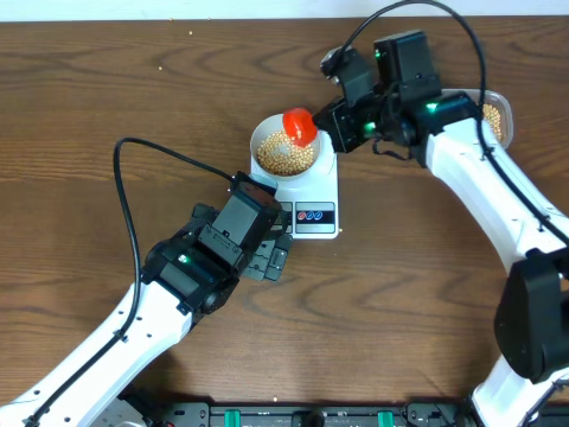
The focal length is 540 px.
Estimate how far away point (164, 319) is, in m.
0.490
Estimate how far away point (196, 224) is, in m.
0.722
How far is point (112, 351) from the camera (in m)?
0.464
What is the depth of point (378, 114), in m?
0.704
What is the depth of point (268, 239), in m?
0.688
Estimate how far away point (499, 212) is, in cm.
49.9
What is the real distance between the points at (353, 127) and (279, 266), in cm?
21.4
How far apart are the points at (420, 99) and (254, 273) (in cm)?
29.6
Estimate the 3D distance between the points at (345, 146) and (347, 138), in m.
0.012
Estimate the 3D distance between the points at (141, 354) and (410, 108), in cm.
38.3
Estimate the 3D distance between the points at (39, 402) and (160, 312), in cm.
12.2
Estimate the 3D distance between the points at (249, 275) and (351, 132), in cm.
24.0
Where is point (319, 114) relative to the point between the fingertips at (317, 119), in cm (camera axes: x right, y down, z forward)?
0.2, -0.4, -1.9
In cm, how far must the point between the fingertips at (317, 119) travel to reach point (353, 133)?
10.3
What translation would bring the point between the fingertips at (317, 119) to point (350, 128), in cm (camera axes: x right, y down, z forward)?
3.6, 2.9, -9.3
